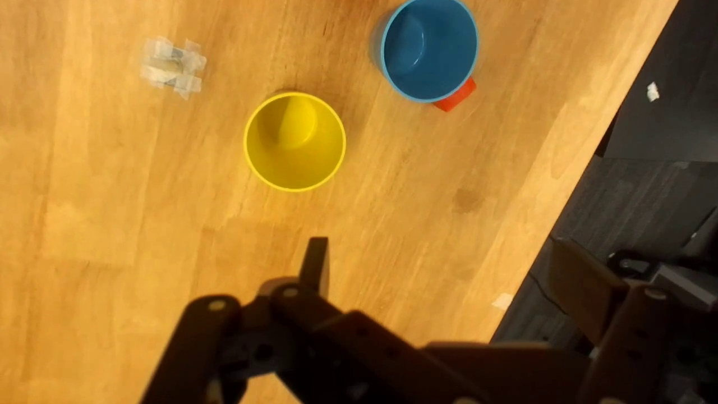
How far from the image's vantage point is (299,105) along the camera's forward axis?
0.385 meters

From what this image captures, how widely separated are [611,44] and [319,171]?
340 mm

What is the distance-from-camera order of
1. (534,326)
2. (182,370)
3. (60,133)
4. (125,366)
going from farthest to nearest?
(534,326), (125,366), (60,133), (182,370)

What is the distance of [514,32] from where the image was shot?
0.404m

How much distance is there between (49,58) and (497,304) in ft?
1.781

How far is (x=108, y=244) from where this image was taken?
40.1 cm

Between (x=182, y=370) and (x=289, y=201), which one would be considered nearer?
(x=182, y=370)

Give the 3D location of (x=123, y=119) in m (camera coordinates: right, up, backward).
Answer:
(-0.206, 0.074, -0.359)

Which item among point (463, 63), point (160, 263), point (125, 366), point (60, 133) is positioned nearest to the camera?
point (463, 63)

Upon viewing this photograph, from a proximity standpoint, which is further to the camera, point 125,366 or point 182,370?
point 125,366

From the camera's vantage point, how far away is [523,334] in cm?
168.5

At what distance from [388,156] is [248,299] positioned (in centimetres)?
22.2

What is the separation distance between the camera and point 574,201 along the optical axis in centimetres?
144.7

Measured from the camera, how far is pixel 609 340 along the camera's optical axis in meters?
0.088

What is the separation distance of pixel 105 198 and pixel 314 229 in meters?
0.199

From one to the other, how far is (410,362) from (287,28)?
34.1 cm

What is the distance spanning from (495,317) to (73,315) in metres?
0.495

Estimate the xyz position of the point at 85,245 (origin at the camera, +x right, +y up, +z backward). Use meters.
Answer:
(-0.264, -0.040, -0.396)

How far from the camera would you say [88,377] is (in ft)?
1.500

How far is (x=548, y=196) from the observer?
49.2 cm

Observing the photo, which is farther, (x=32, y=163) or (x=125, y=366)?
(x=125, y=366)

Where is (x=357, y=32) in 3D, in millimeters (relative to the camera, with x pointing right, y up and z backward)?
(-2, 156, -372)

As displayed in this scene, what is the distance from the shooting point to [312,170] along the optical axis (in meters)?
0.352
